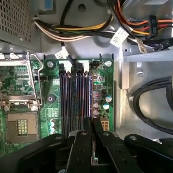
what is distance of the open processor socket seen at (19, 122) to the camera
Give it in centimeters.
The estimated depth of the open processor socket seen at (19, 122) from the camera is 20.1 centimeters.

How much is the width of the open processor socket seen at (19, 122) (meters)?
The open processor socket seen at (19, 122) is roughly 0.040 meters across.

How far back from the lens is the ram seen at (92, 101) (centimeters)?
The z-distance from the camera to the ram seen at (92, 101) is 19.5 centimeters.

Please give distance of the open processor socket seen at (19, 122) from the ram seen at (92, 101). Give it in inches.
As the crow flies, the open processor socket seen at (19, 122) to the ram seen at (92, 101) is 3.9 inches.

